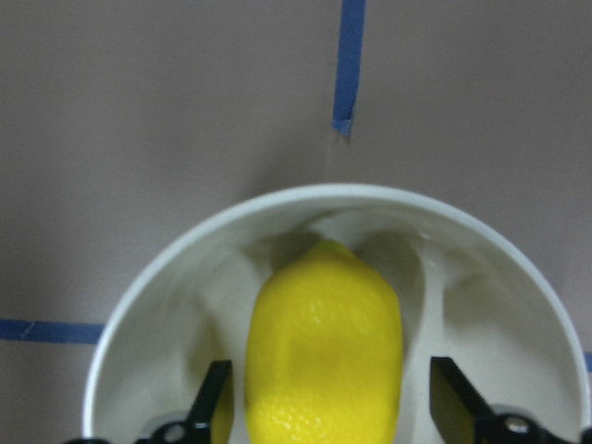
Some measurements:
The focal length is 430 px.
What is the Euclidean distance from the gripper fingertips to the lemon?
~27 mm.
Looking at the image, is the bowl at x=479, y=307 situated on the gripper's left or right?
Right.
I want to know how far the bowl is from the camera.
~166 mm.
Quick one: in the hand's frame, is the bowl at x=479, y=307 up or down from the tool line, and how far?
Up: 24 mm.
